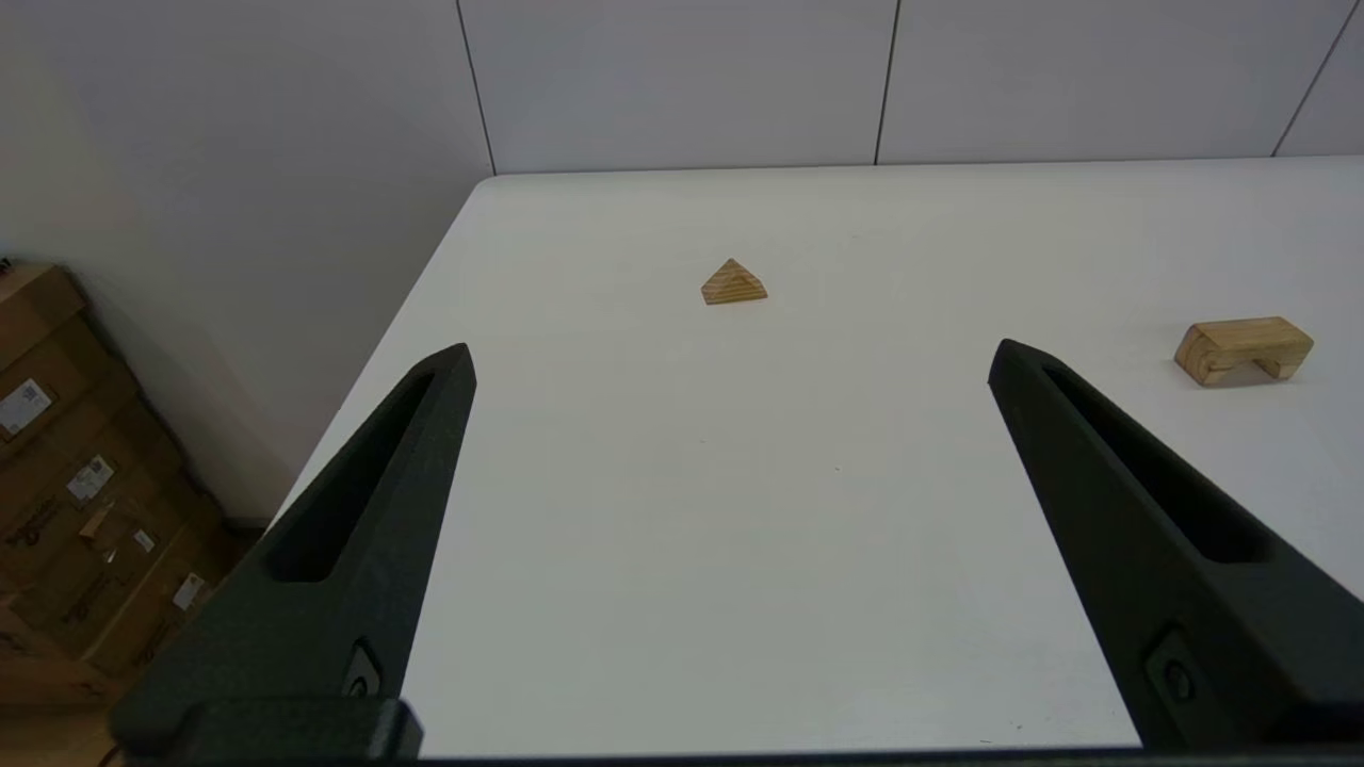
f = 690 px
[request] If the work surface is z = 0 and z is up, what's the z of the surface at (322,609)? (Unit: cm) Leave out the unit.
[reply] 23.1
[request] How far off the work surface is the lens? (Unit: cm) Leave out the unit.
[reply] 29.0
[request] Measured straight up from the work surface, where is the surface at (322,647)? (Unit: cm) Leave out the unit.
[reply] 23.1
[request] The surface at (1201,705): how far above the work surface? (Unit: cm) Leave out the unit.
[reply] 21.6
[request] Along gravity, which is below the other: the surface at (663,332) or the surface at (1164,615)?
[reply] surface at (663,332)
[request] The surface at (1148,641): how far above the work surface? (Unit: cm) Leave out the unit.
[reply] 21.2
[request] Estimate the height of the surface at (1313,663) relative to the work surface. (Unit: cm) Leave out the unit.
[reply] 22.8
